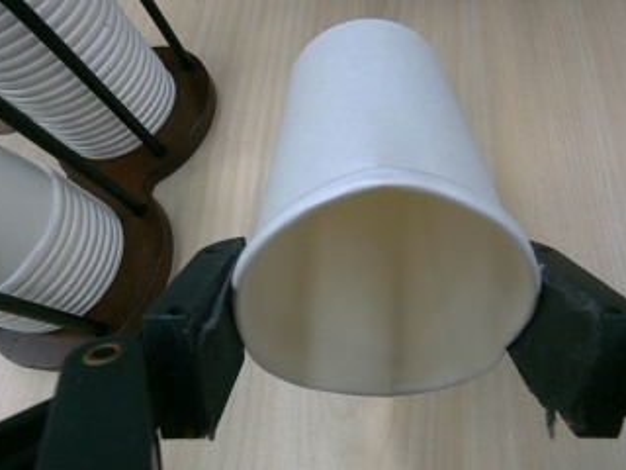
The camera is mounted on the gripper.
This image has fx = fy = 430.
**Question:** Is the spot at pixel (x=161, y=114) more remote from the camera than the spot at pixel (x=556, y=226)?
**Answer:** yes

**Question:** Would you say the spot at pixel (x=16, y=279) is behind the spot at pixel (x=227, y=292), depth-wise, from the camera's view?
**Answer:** yes

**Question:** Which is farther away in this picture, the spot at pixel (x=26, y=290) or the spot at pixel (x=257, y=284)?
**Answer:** The spot at pixel (x=26, y=290) is further away.

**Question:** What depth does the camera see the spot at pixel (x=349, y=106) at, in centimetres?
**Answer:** It's about 7.8cm away.

